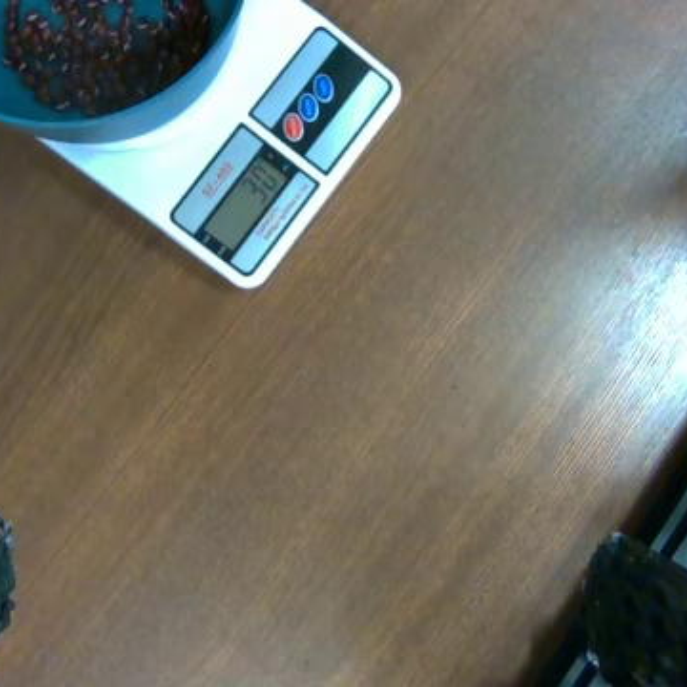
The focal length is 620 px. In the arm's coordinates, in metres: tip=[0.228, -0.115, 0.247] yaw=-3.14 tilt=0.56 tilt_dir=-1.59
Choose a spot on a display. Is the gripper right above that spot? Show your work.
Display: at (252, 197)
Spot straight below the gripper: (301, 452)
Error right in the image ≈ -0.029 m
Error up in the image ≈ 0.141 m
Image right, in the arm's axes = (cos(yaw), sin(yaw)) = (cos(-3.14), sin(-3.14)) = (-1.000, -0.002)
Image up, in the arm's axes = (-sin(yaw), cos(yaw)) = (0.002, -1.000)
Move = error right * image right + error up * image up = -0.029 * (-1.000, -0.002) + 0.141 * (0.002, -1.000) = (0.029, -0.141) m
Goal = tip + move = (0.228, -0.115) + (0.029, -0.141) = (0.257, -0.256) m
Distance to move = sqrt(0.029^2 + (-0.141)^2) = 0.144 m
Lined up (within 0.02 m)? 0.144 >= 0.02, so no
